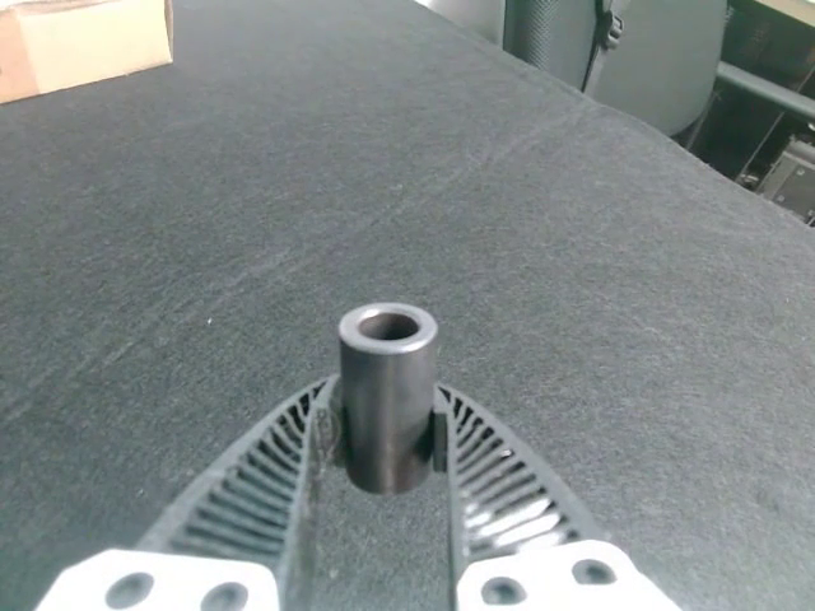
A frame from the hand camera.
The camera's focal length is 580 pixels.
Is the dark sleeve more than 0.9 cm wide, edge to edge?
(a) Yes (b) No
(a)
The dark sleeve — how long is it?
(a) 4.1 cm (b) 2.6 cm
(a)
